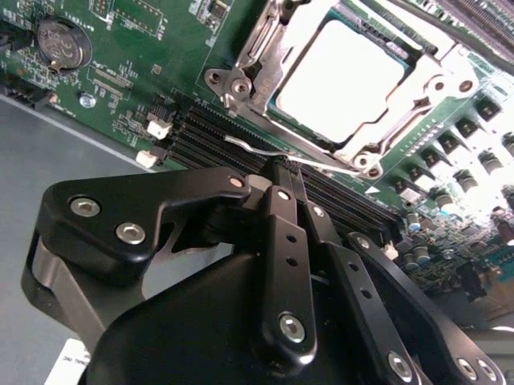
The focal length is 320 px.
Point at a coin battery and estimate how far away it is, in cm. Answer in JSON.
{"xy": [60, 45], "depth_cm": 14.0}
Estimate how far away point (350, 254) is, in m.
0.101
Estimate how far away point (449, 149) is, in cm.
14.9
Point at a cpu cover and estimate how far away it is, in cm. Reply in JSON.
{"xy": [259, 57], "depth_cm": 13.2}
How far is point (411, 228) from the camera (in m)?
0.180
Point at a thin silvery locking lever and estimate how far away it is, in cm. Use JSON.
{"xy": [246, 146], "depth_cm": 16.4}
